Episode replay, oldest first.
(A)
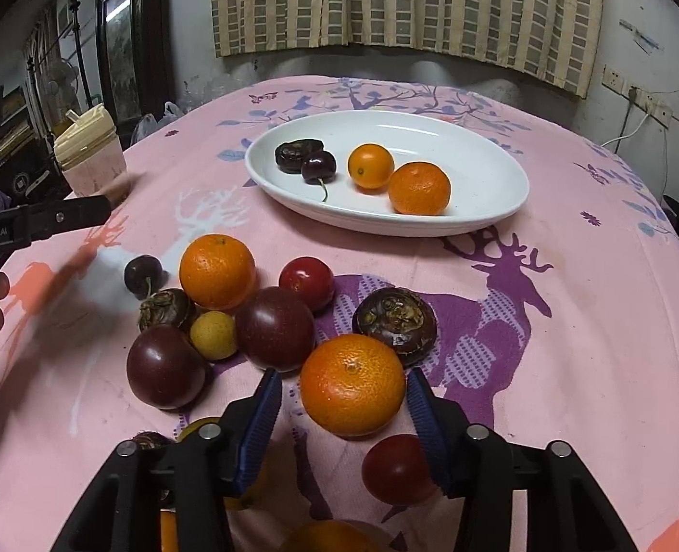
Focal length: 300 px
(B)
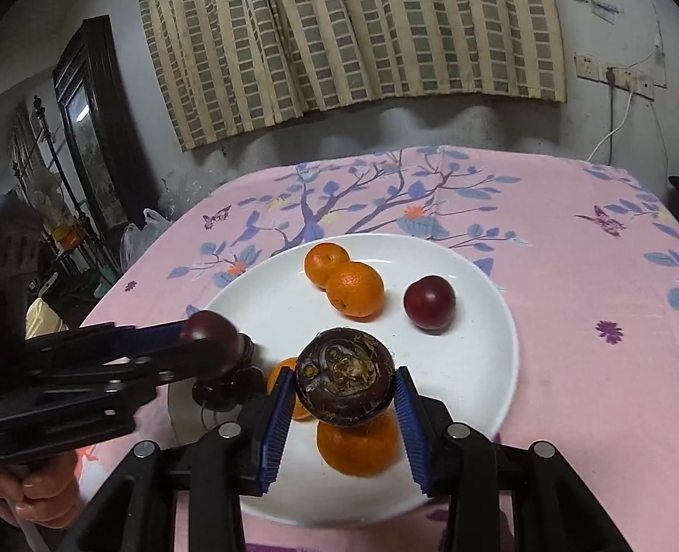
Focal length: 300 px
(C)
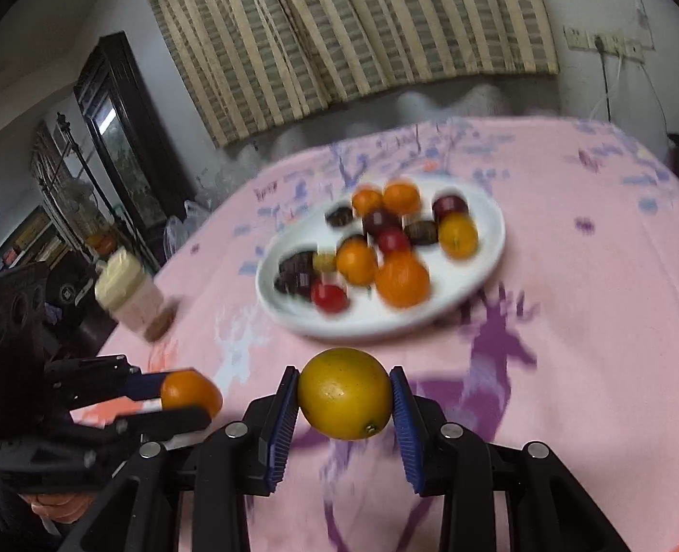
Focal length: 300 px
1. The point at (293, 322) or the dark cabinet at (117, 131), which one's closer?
point at (293, 322)
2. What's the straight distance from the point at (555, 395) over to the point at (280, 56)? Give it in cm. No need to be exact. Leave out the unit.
113
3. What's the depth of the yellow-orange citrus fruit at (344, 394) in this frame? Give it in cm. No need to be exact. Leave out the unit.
10
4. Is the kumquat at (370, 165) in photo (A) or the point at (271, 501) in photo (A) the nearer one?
point at (271, 501) in photo (A)
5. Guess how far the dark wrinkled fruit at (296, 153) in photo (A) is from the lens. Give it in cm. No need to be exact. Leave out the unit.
25
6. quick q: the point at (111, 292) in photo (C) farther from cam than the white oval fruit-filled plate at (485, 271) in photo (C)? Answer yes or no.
yes
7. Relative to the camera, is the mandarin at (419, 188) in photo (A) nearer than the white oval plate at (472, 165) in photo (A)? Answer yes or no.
yes
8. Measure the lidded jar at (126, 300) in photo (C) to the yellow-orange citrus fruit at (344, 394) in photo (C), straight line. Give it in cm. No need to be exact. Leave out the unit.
35
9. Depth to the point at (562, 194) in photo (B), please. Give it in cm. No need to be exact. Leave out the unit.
32
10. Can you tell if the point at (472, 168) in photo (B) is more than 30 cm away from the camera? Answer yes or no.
yes
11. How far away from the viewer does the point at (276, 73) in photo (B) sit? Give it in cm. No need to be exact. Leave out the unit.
69
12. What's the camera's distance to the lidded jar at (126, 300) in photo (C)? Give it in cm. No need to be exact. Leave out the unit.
31
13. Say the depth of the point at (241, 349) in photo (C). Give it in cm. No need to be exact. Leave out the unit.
28
